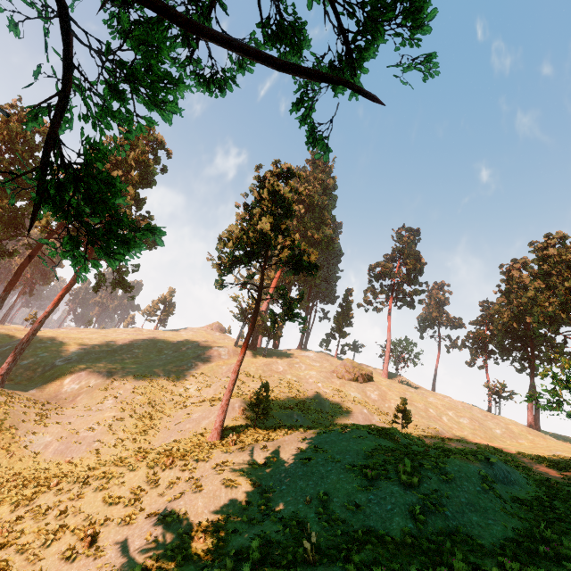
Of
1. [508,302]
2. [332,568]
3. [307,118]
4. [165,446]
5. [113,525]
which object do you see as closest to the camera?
[307,118]

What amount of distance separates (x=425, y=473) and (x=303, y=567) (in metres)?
6.60

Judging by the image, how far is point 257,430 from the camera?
22.1 m

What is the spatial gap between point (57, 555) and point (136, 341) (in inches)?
1607

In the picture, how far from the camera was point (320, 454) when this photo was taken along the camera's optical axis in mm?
14617

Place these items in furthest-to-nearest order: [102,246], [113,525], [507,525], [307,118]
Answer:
[113,525], [507,525], [307,118], [102,246]

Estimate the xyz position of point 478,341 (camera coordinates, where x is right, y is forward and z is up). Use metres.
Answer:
(41.42, 61.22, -11.96)

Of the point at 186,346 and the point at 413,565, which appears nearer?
the point at 413,565

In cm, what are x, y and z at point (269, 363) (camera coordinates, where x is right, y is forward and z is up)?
(-232, 4247, -1161)

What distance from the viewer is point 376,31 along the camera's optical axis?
489 cm

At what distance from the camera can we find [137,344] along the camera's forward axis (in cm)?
4666

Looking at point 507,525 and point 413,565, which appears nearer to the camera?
point 413,565

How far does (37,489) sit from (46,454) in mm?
5952

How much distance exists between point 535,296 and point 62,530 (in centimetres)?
5698

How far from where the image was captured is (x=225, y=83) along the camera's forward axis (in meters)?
6.94

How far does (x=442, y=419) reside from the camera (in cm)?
3666

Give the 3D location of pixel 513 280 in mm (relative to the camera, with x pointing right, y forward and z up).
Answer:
(41668, 52188, 897)

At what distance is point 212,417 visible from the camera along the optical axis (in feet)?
80.1

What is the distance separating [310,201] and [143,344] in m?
41.1

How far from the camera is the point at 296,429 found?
2389cm

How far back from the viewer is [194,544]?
34.2 ft

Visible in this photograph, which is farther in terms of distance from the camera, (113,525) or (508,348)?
(508,348)

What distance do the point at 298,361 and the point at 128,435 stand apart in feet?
86.0
